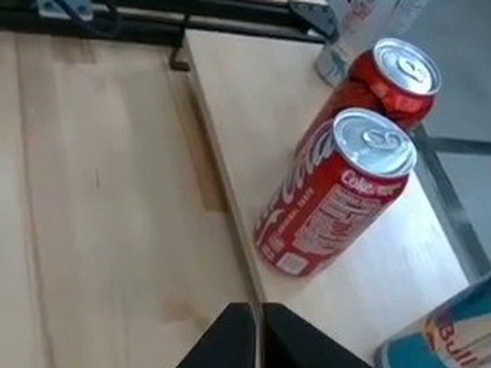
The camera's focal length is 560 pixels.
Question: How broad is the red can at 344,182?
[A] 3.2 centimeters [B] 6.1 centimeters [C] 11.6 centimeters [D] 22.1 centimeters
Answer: B

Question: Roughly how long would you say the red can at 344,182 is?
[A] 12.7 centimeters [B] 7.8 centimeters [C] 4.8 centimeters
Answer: A

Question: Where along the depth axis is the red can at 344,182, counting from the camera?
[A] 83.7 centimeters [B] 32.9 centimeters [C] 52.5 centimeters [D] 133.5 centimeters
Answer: B

